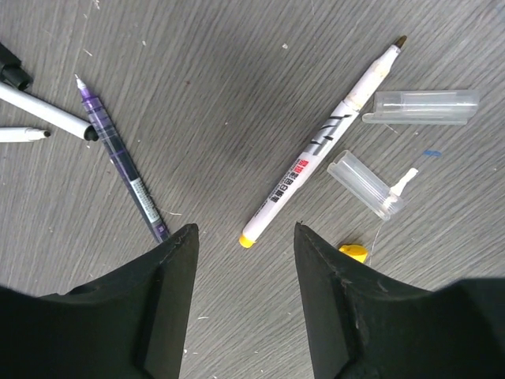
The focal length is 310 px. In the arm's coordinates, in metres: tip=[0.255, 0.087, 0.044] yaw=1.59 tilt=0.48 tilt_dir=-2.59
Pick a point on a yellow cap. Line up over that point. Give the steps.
Yellow cap: at (246, 242)
Spot straight below the gripper: (260, 197)
Offset right in the picture ~ -0.007 m
Offset up in the picture ~ -0.027 m
Picture right, in the arm's axes = (cos(yaw), sin(yaw)) = (cos(1.59), sin(1.59)) = (-0.019, 1.000)
Picture up, in the arm's axes = (-sin(yaw), cos(yaw)) = (-1.000, -0.019)
Move = offset right * picture right + offset up * picture up = -0.007 * (-0.019, 1.000) + (-0.027) * (-1.000, -0.019) = (0.027, -0.006) m
New position = tip + move = (0.255, 0.087) + (0.027, -0.006) = (0.282, 0.081) m
Length of the move = sqrt(0.027**2 + (-0.006)**2) = 0.028 m
Lined up already (within 0.02 m)? 0.028 >= 0.02, so no
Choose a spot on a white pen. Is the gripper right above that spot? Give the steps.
White pen: at (348, 110)
Spot straight below the gripper: (260, 197)
Offset right in the picture ~ 0.041 m
Offset up in the picture ~ 0.053 m
Picture right, in the arm's axes = (cos(yaw), sin(yaw)) = (cos(1.59), sin(1.59)) = (-0.019, 1.000)
Picture up, in the arm's axes = (-sin(yaw), cos(yaw)) = (-1.000, -0.019)
Move = offset right * picture right + offset up * picture up = 0.041 * (-0.019, 1.000) + 0.053 * (-1.000, -0.019) = (-0.054, 0.040) m
New position = tip + move = (0.255, 0.087) + (-0.054, 0.040) = (0.201, 0.127) m
Length of the move = sqrt((-0.054)**2 + 0.040**2) = 0.067 m
Lined up (within 0.02 m)? 0.067 >= 0.02, so no
